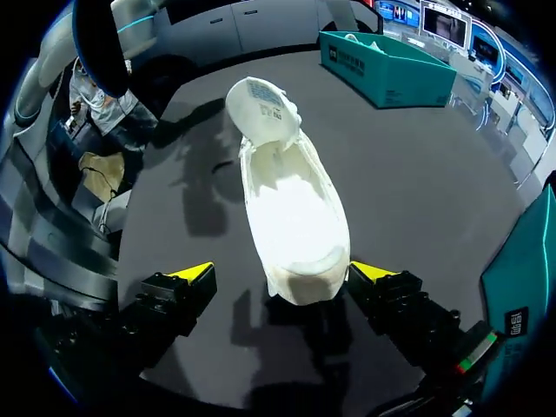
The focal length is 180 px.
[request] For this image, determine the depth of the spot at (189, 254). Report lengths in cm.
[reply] About 23.5 cm.
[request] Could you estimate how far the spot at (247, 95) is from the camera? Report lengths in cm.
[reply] About 13.9 cm.
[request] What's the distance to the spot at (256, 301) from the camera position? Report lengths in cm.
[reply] About 19.2 cm.
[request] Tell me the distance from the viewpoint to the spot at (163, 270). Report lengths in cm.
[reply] About 22.4 cm.
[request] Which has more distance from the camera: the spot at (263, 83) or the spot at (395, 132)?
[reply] The spot at (395, 132).
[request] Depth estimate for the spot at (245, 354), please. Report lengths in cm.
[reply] About 15.7 cm.
